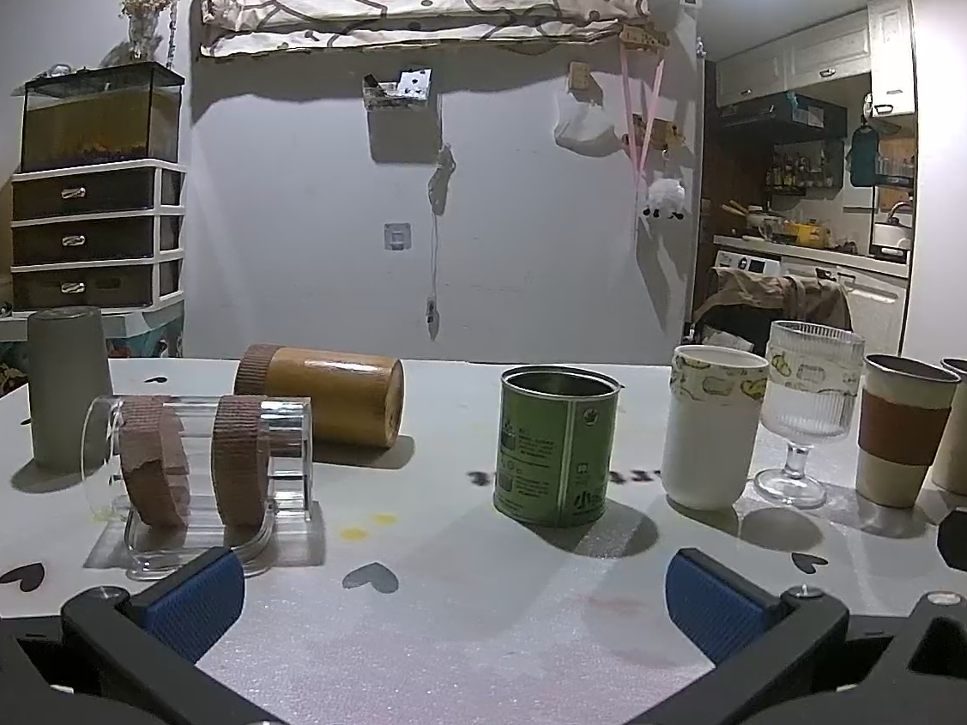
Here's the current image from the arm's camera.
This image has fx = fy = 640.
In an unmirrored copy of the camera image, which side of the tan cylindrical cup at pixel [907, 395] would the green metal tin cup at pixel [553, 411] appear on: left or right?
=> Left
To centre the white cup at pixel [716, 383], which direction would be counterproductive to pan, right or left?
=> Left
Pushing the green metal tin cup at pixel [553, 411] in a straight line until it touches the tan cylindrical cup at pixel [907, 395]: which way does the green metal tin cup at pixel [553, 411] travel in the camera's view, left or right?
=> Right
